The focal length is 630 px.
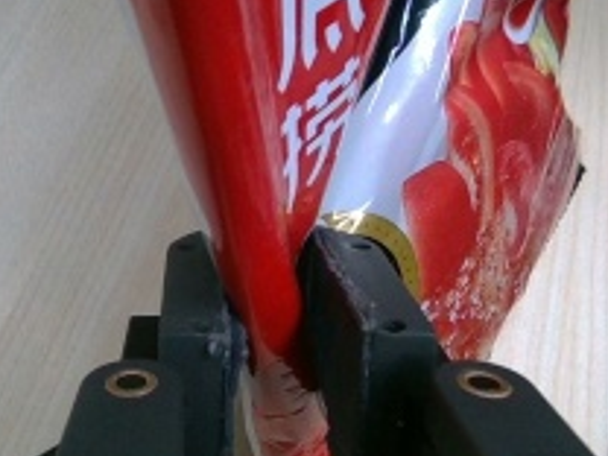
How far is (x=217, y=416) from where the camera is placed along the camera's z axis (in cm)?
7.5

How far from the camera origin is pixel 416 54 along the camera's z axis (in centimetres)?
9.6

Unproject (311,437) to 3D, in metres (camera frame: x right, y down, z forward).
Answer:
(0.001, 0.033, 0.099)

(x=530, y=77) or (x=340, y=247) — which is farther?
(x=530, y=77)

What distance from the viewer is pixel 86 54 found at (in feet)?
0.57

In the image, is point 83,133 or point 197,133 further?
point 83,133

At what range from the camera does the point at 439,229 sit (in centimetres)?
10.4

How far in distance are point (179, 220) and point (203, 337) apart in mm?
94

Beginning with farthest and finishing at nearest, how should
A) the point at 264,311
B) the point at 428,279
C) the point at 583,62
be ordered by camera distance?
the point at 583,62, the point at 428,279, the point at 264,311

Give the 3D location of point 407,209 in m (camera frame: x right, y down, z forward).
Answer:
(0.015, -0.003, 0.099)

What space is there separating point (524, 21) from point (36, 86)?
4.70 inches

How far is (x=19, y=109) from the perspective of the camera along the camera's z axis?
159 mm

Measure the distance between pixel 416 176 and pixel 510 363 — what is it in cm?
10.1

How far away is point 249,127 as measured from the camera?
61mm

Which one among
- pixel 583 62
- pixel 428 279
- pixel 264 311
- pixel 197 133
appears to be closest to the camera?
pixel 197 133

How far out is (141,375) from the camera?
0.221 feet

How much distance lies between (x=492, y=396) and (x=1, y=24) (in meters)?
0.16

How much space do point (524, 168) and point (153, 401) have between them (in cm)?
8.4

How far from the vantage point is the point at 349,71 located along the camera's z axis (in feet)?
0.26

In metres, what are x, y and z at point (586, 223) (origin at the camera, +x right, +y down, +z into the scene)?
(0.086, -0.001, 0.211)

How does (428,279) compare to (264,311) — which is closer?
(264,311)

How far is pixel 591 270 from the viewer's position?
8.04 inches

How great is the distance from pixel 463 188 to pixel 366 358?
0.145 feet
